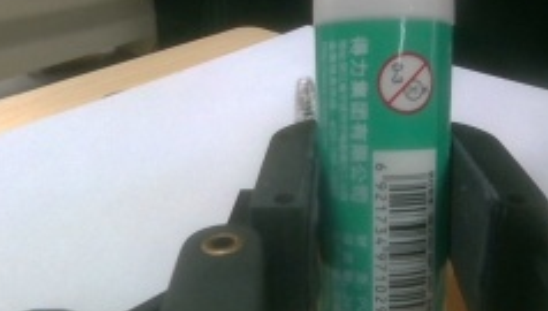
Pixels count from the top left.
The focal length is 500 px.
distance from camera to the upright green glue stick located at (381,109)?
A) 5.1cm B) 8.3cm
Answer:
B
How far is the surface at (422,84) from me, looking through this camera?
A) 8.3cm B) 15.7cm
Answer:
A
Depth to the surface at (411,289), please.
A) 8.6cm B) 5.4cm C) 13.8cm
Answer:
A
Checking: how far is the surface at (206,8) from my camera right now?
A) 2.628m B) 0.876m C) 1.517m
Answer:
C
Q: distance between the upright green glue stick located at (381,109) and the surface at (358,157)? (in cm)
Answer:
0.9cm
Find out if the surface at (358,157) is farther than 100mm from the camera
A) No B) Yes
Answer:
A
